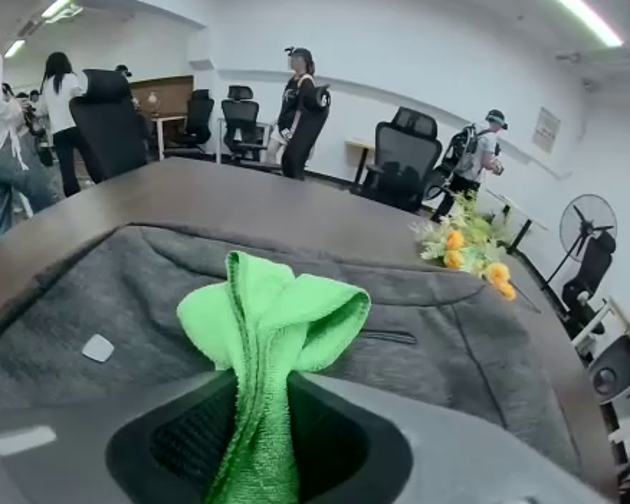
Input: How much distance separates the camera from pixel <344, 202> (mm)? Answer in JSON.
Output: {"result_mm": 542}
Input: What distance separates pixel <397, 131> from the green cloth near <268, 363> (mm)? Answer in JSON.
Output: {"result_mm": 1762}
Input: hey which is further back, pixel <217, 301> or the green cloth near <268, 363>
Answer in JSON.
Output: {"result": "pixel <217, 301>"}
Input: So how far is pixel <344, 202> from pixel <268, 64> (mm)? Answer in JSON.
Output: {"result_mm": 3127}
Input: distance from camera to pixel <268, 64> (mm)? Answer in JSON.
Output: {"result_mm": 2411}
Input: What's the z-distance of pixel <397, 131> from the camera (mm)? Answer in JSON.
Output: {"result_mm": 1465}
